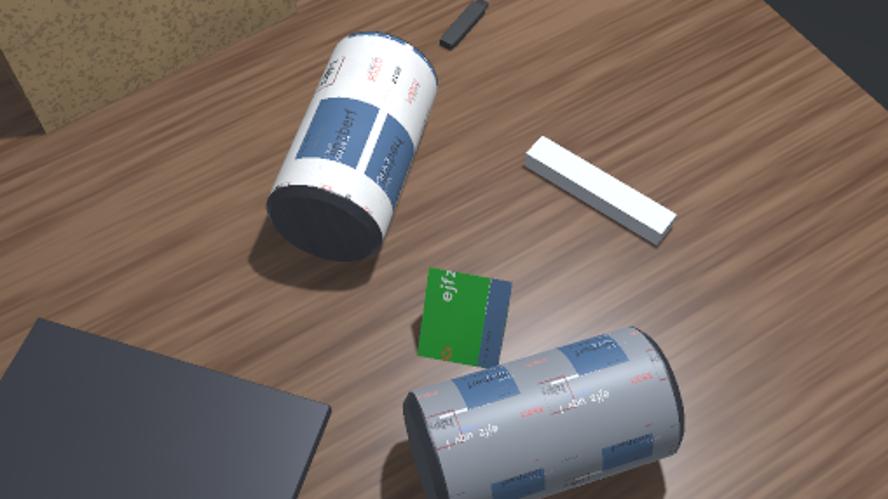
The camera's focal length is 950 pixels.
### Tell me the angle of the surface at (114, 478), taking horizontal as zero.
0 deg

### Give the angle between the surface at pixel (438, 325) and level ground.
53 deg

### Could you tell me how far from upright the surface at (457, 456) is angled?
66 deg

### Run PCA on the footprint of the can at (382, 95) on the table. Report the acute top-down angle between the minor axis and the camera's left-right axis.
14 deg

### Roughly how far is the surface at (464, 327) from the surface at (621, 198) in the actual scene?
5.0 inches

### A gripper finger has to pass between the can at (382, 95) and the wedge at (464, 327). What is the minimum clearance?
1.4 inches

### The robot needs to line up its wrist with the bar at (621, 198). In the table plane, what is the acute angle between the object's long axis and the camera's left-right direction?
38 deg

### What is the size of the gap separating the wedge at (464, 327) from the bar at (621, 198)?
3.7 inches

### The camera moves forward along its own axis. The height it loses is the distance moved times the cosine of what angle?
33 deg

